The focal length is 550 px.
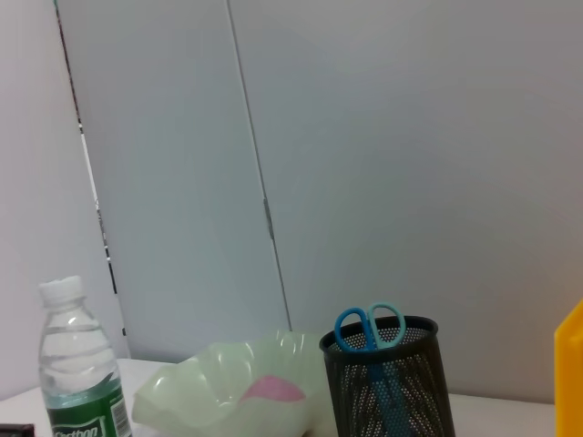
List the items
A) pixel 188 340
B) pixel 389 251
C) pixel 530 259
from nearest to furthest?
1. pixel 530 259
2. pixel 389 251
3. pixel 188 340

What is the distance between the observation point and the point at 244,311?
2.308 ft

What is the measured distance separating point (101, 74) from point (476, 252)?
0.64 m

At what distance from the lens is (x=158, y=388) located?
54.3 cm

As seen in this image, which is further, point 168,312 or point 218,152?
point 168,312

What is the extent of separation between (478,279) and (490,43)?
7.69 inches

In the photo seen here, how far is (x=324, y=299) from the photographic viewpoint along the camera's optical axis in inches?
23.85

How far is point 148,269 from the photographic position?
0.85 metres

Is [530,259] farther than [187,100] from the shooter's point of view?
No

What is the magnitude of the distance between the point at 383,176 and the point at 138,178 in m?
0.44

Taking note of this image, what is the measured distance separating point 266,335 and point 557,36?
16.32 inches

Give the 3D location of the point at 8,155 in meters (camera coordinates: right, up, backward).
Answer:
(-0.433, 0.097, -0.836)

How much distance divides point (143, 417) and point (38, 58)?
659 millimetres

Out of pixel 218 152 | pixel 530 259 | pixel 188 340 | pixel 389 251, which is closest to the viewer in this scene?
pixel 530 259

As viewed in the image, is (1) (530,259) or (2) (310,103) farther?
(2) (310,103)

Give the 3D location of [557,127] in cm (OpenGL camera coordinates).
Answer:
(19.4, 6.9, -41.6)

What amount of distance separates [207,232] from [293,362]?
8.71 inches

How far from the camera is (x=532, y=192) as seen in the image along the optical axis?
437mm

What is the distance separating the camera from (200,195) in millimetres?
725

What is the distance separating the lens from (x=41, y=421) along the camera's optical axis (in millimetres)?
666

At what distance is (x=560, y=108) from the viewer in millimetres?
412

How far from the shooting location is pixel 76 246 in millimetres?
893

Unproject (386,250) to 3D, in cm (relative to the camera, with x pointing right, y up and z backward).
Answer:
(8.7, -3.0, -53.9)
